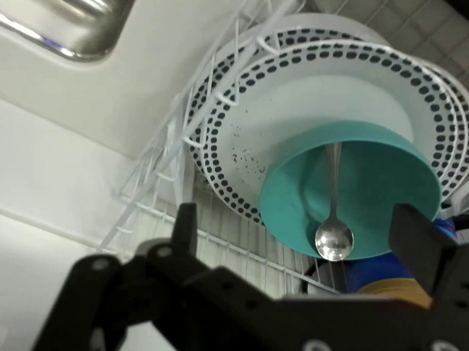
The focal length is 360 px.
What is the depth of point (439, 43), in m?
0.392
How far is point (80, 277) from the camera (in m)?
0.101
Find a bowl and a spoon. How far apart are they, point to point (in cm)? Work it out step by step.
Bowl: pixel (388, 177), depth ≈ 37.7 cm
Spoon: pixel (333, 234), depth ≈ 41.1 cm
Difference across the image ≈ 8.1 cm
Depth difference = 41.1 - 37.7 = 3.4 cm
Total distance = sqrt(difference across the image^2 + depth difference^2) = sqrt(8.1^2 + 3.4^2) = 8.8 cm
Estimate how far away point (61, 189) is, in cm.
44.0
